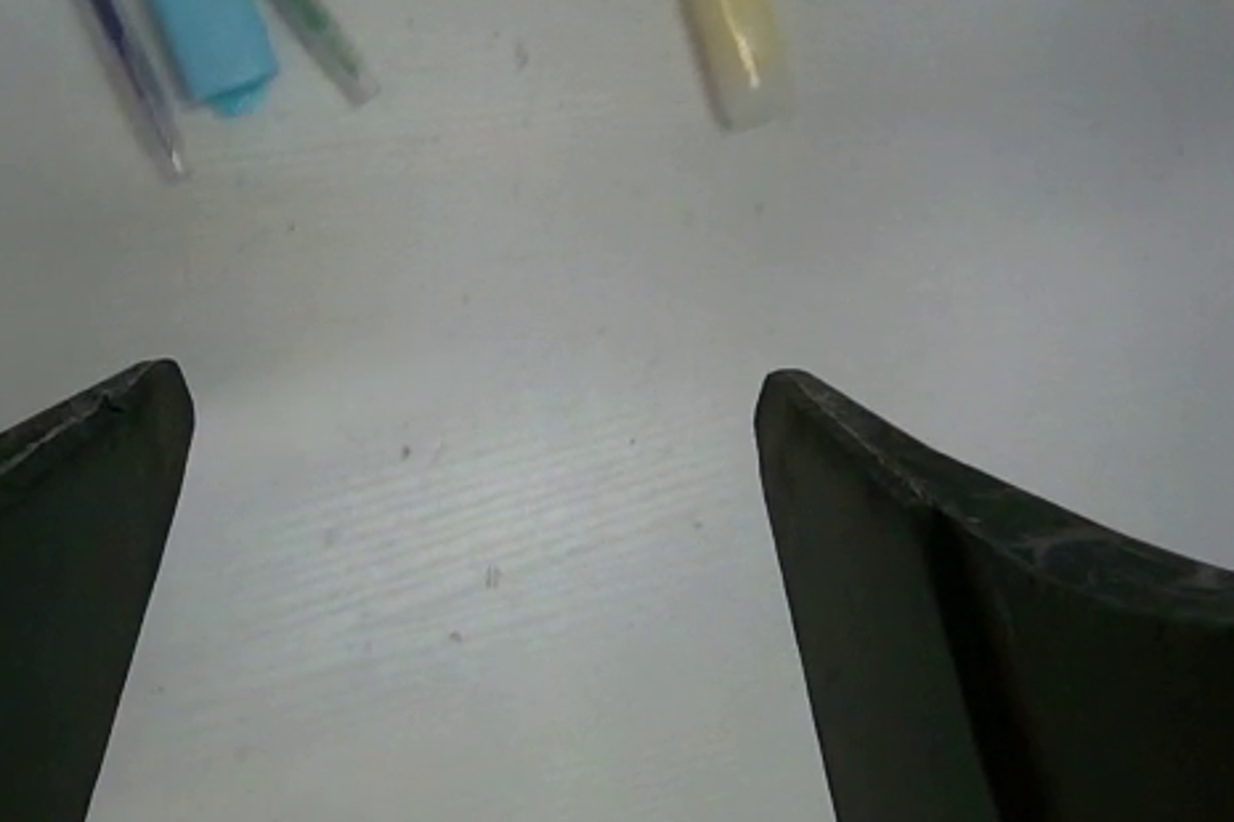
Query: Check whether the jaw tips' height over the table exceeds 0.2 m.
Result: No.
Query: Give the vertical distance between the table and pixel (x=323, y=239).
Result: 0.000 m.
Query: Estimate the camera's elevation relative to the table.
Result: 0.285 m.
